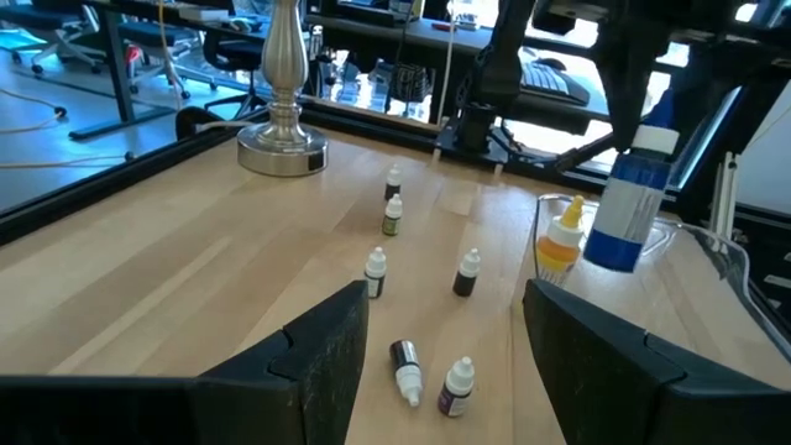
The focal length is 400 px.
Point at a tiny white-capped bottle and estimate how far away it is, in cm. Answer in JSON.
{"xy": [377, 260], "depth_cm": 34.8}
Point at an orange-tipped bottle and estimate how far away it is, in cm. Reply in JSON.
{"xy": [559, 249], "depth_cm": 32.4}
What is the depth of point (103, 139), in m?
2.722
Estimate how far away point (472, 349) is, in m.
0.330
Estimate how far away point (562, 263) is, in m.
0.329
